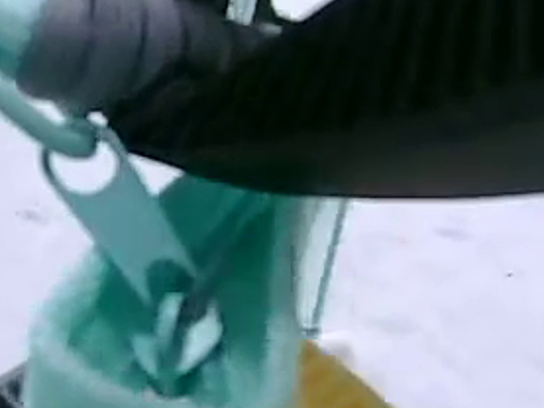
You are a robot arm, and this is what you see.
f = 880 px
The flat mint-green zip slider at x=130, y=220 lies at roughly 11.3cm from the camera.
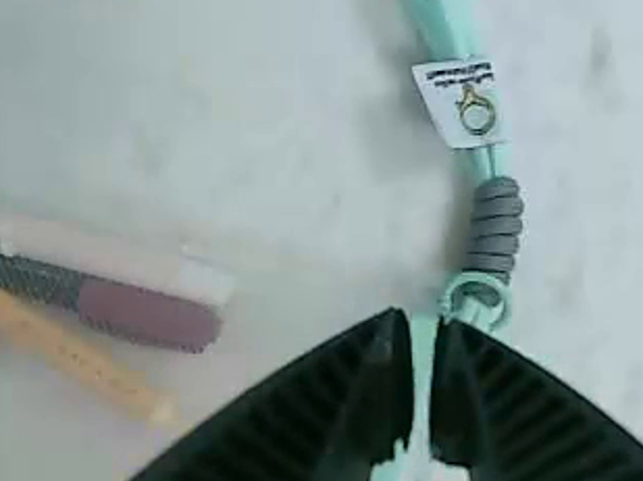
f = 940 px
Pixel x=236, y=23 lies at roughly 30.9cm from the camera.
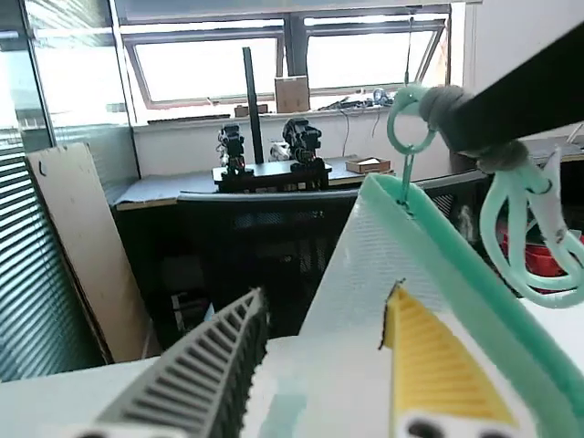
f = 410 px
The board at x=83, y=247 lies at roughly 101.5cm from the camera.
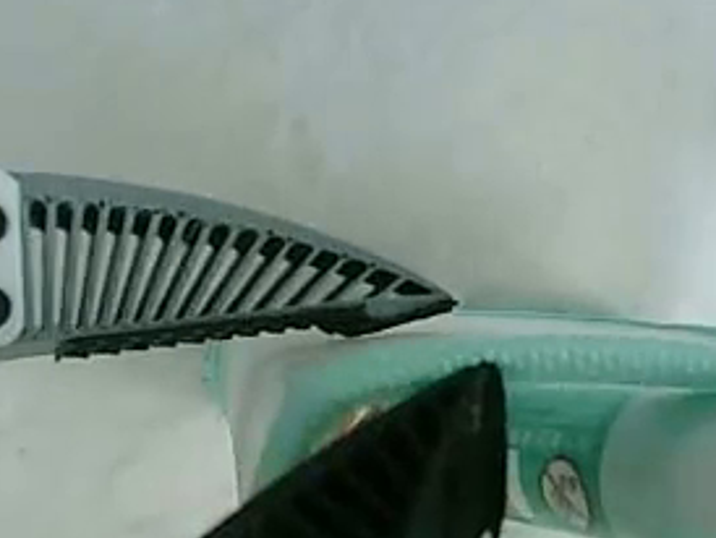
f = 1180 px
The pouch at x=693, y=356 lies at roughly 14.9cm from the camera.
